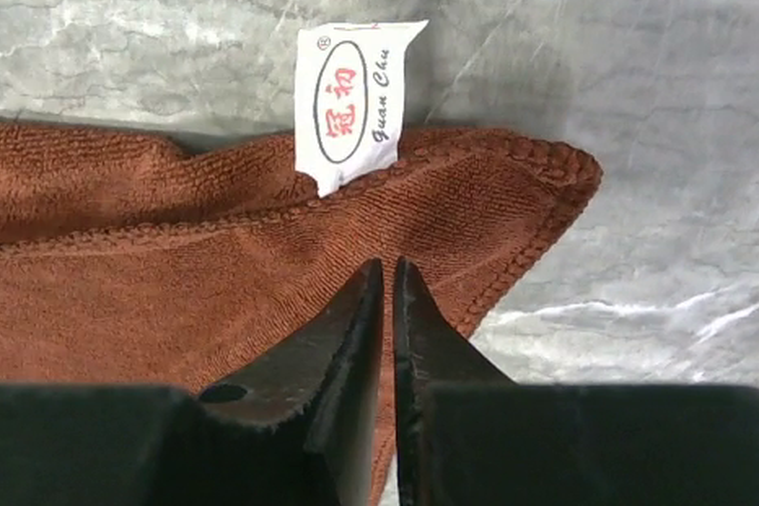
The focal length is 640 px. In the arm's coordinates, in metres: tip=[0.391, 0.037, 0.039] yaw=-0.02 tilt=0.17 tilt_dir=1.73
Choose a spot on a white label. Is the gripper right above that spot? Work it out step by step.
White label: at (352, 103)
Spot straight below the gripper: (390, 234)
Gap right in the picture ≈ -0.008 m
Gap up in the picture ≈ 0.037 m
Picture right, in the arm's axes = (cos(yaw), sin(yaw)) = (cos(-0.02), sin(-0.02)) = (1.000, -0.020)
Picture up, in the arm's axes = (-sin(yaw), cos(yaw)) = (0.020, 1.000)
Move = gap right * picture right + gap up * picture up = -0.008 * (1.000, -0.020) + 0.037 * (0.020, 1.000) = (-0.007, 0.037) m
New position = tip + move = (0.391, 0.037) + (-0.007, 0.037) = (0.384, 0.074) m
Length of the move = sqrt((-0.007)^2 + 0.037^2) = 0.038 m
Lined up (within 0.02 m)? 0.038 >= 0.02, so no
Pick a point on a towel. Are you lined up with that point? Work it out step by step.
Towel: at (122, 251)
Spot straight below the gripper: (390, 234)
Gap right in the picture ≈ -0.073 m
Gap up in the picture ≈ -0.011 m
Picture right, in the arm's axes = (cos(yaw), sin(yaw)) = (cos(-0.02), sin(-0.02)) = (1.000, -0.020)
Picture up, in the arm's axes = (-sin(yaw), cos(yaw)) = (0.020, 1.000)
Move = gap right * picture right + gap up * picture up = -0.073 * (1.000, -0.020) + (-0.011) * (0.020, 1.000) = (-0.073, -0.010) m
New position = tip + move = (0.391, 0.037) + (-0.073, -0.010) = (0.318, 0.027) m
Length of the move = sqrt((-0.073)^2 + (-0.010)^2) = 0.074 m
Lined up (within 0.02 m)? 0.074 >= 0.02, so no
